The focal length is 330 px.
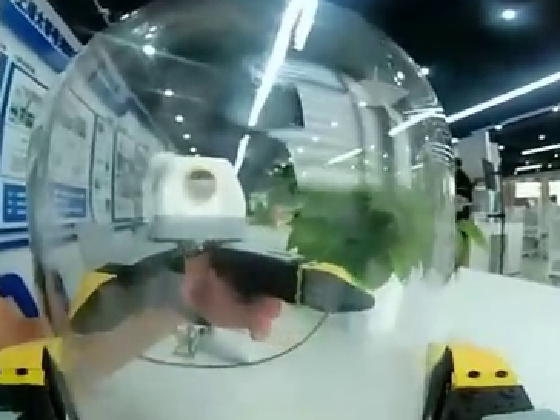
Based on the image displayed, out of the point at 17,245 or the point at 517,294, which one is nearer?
the point at 517,294

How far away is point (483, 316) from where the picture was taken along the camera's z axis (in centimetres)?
62.0

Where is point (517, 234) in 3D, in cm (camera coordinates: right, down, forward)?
(302.9, 36.2, 332.4)

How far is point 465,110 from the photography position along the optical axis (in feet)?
13.000

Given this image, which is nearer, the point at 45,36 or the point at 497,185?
the point at 45,36

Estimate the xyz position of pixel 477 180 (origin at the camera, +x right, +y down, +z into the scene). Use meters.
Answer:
(2.718, -0.351, 3.861)

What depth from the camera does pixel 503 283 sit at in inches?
33.56

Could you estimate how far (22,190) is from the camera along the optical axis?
1724mm

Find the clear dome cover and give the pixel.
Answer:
[243,213]

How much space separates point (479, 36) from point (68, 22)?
12.888ft

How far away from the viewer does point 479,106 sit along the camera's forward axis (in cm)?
381.9

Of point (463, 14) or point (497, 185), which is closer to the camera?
point (463, 14)

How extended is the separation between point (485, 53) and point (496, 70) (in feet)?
1.209

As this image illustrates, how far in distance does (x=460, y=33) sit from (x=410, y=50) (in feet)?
2.069

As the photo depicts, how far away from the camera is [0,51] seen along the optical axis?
1.234 metres

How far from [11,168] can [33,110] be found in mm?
493

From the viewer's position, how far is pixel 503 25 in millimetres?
2215

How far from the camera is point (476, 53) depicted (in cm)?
275.6
